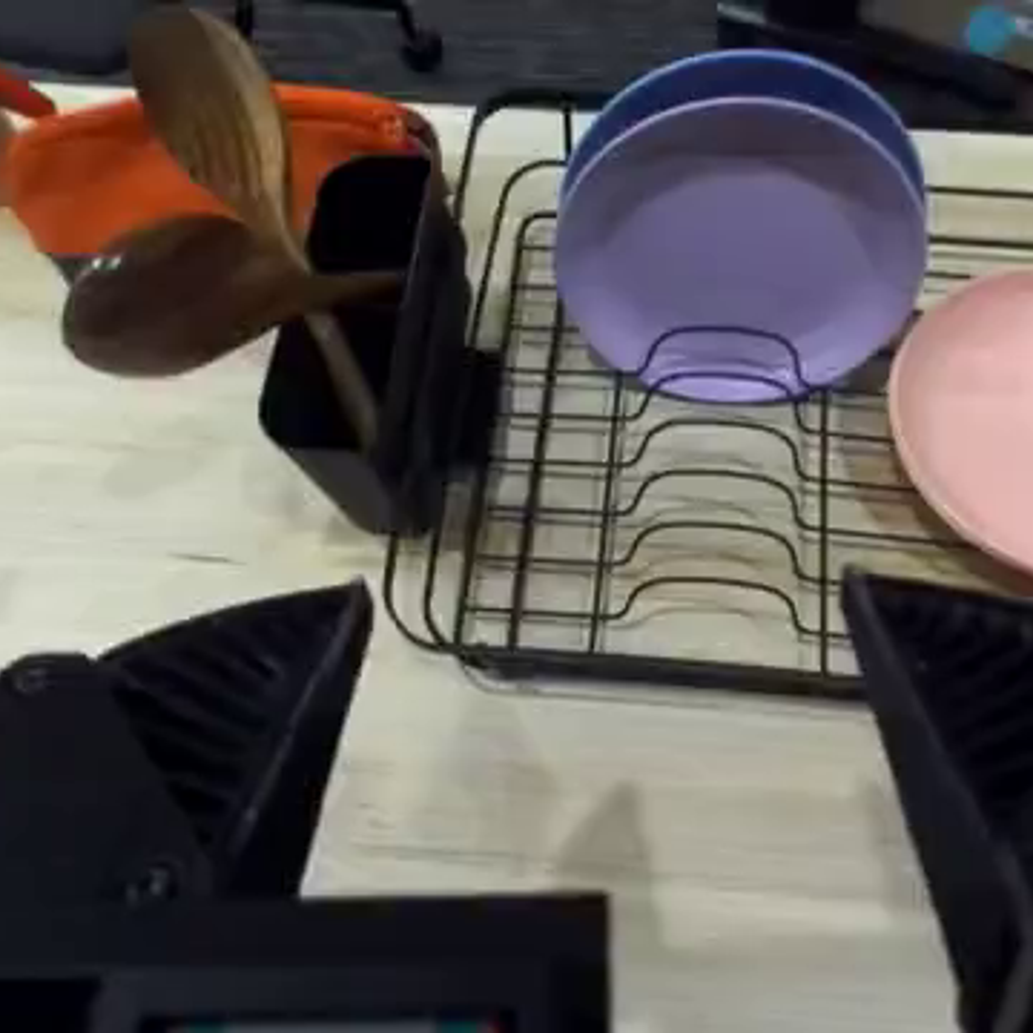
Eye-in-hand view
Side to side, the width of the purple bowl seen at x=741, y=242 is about 17.1 centimetres.
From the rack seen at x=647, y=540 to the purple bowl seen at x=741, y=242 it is 15.4 centimetres.
